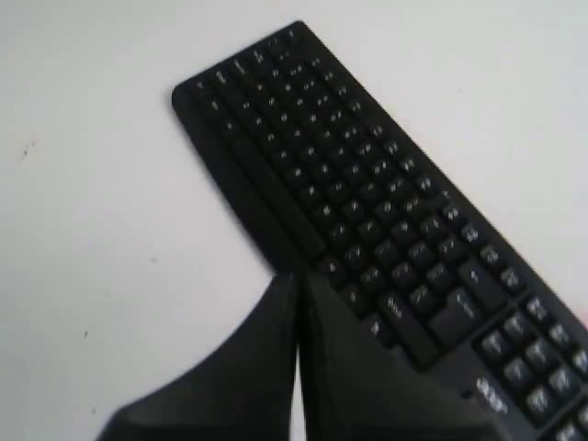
Looking at the image, how far left or right of the fingertips is the keyboard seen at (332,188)? [cm] No need to be exact. Say it as you would aloud.
Right by three centimetres
Compute the distance along the gripper's forward axis from the finger tips to the keyboard. [cm] No need to be exact. Say it as you would aloud.
Twenty-two centimetres
